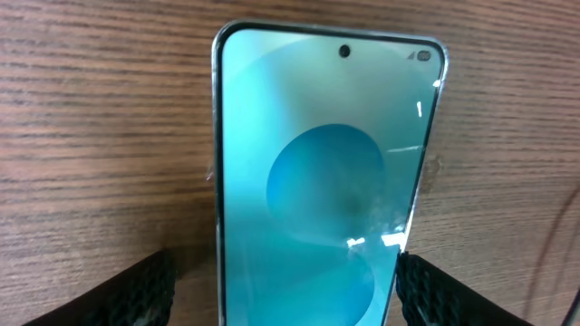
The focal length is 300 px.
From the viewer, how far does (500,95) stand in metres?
0.114

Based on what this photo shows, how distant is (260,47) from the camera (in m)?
0.075

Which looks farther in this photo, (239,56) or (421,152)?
(421,152)

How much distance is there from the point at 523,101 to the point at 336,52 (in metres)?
0.090

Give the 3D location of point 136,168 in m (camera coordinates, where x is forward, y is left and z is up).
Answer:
(0.084, 0.045, -0.001)

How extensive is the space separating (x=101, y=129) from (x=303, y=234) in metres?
0.067

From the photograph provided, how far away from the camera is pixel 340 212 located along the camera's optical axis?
0.327ft

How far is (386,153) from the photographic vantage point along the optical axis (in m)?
0.096

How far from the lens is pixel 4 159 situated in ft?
0.244

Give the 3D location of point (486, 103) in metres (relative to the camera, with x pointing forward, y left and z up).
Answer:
(0.113, -0.076, 0.023)

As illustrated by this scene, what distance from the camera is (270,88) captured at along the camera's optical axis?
0.079 metres

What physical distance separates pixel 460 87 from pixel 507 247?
9.7 cm

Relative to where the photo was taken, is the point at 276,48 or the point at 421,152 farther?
the point at 421,152

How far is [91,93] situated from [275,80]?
4.7cm

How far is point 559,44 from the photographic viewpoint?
0.372ft

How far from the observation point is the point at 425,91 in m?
0.092

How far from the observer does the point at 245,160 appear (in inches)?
3.35

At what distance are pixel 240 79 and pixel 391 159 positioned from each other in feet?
0.180

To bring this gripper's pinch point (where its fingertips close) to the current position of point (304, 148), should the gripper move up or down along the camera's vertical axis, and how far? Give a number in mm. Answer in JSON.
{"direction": "up", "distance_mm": 38}

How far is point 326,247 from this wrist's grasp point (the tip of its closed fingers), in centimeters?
1.6

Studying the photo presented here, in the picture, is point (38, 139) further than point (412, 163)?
No

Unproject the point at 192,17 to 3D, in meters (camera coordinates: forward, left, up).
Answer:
(0.076, 0.026, 0.038)

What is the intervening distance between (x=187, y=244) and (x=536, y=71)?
147 millimetres

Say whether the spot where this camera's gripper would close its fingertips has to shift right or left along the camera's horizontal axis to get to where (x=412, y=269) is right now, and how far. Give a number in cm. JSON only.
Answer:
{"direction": "right", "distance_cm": 3.8}

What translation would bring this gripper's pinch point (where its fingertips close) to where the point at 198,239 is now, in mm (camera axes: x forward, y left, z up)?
(2, 30, 9)
